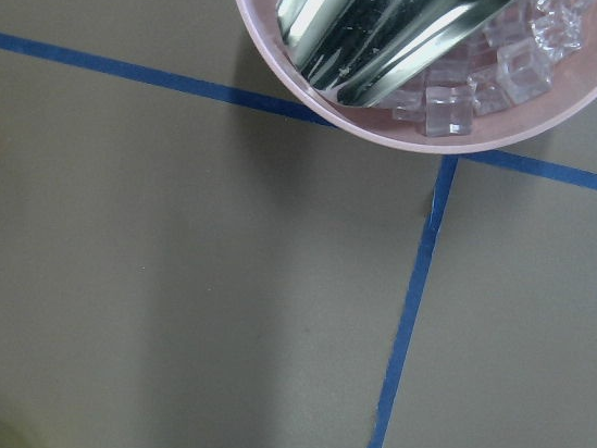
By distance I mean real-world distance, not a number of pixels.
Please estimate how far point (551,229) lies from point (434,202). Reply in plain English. Between point (551,229) and point (434,202), the distance is 78 mm.
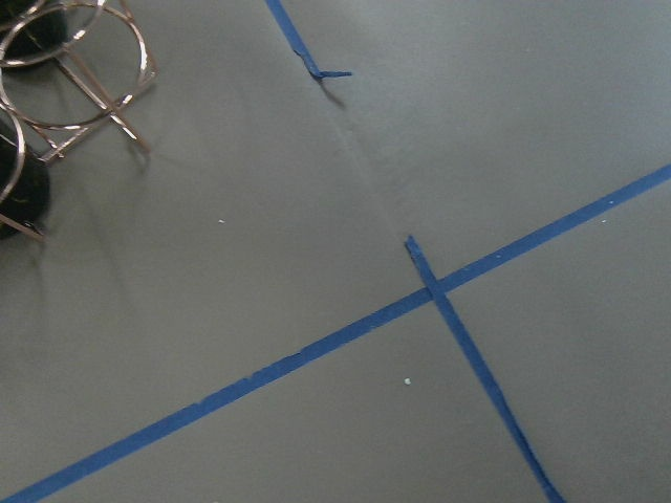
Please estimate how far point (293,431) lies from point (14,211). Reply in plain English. Between point (293,431) and point (14,211), the distance is 220 mm.
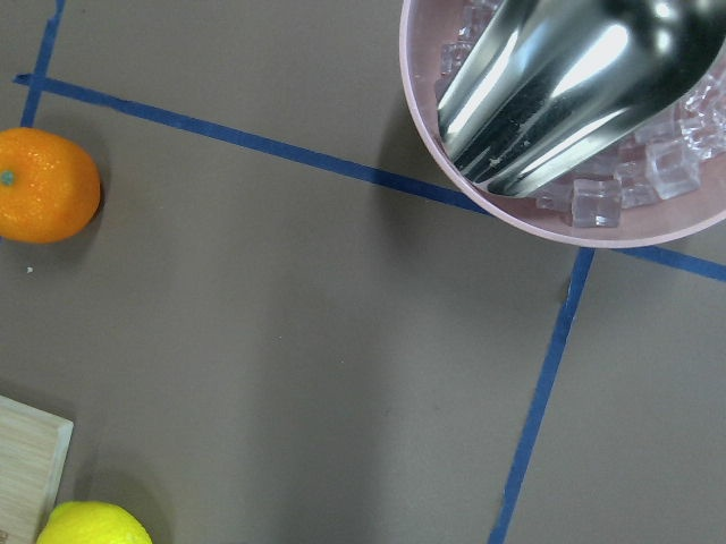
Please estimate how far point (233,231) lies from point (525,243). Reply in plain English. Between point (233,231) and point (525,243), the distance is 200 mm.
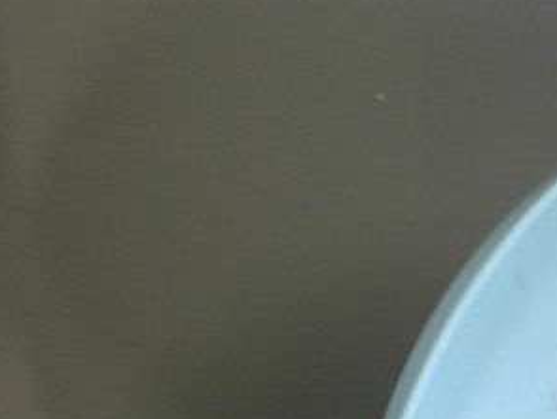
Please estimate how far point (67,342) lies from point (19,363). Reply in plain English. Between point (67,342) and point (19,363), the distance is 12 mm.
